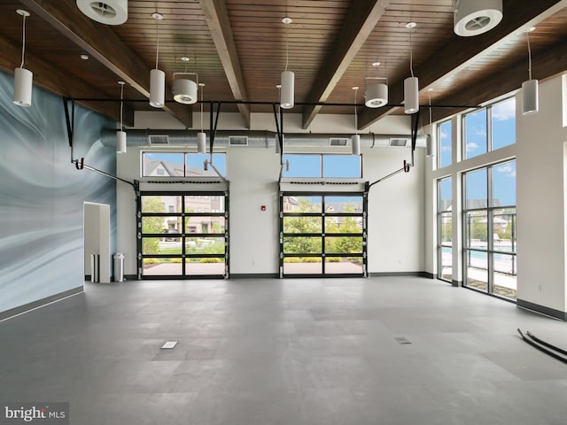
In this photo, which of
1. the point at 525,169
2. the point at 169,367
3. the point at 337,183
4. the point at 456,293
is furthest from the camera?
the point at 337,183

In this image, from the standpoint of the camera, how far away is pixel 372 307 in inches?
263

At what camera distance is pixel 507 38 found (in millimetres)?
4480

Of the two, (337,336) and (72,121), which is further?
(72,121)

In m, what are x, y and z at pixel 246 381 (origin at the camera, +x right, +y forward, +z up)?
(-0.39, 3.51, -1.77)

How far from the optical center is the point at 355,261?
1058cm

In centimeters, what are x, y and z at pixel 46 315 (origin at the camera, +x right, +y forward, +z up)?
(-435, 612, -189)

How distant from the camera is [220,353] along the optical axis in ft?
14.0

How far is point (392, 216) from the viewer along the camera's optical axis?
1061cm

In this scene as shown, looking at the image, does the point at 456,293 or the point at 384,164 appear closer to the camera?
the point at 456,293

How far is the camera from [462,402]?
311cm

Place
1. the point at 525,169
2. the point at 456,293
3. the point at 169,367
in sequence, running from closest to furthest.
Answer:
the point at 169,367
the point at 525,169
the point at 456,293

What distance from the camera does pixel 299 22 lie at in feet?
16.1

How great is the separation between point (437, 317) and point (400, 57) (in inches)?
188

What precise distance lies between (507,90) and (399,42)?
269 cm

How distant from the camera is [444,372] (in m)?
3.74

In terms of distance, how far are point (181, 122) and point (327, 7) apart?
6.16 m

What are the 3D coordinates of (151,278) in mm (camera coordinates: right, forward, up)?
(-4000, 10086, -1993)

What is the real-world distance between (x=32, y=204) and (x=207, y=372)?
5.43m

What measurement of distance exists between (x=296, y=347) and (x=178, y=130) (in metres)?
6.91

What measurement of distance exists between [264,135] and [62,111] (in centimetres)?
478

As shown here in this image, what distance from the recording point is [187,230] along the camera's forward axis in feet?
33.8

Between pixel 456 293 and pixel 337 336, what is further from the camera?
pixel 456 293
